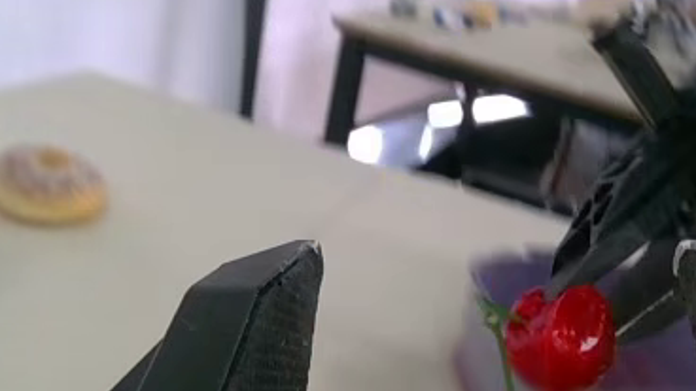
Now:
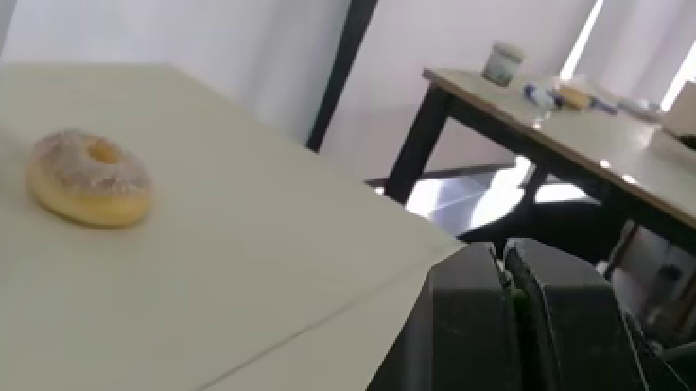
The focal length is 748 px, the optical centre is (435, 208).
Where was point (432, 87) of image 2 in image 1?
[343, 34]
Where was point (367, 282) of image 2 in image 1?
[315, 220]
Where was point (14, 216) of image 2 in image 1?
out of view
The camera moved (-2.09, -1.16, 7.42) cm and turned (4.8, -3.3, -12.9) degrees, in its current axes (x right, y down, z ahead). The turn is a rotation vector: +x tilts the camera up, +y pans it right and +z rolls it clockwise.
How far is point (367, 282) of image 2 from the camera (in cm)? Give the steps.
In image 1: (315, 220)
Lens distortion: small
With the camera's turn undone = (315, 220) rotated by (-4.8, 3.3, 12.9) degrees = (352, 260)
Disparity in y = 260 - 282 = -22 px
Pixels from centre = 260 - 208 = 52 px
Depth = (focal length · move down - pixels from centre · move ahead) / disparity = (748 · (-1.16) - 52 · 7.42) / (-22) = (-867.68 - 385.84) / (-22) = -1253.52 / (-22) = 57.0 cm
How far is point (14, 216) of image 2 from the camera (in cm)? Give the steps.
In image 1: out of view, so can't triangulate
Depth by eye ≈ 45.8 cm
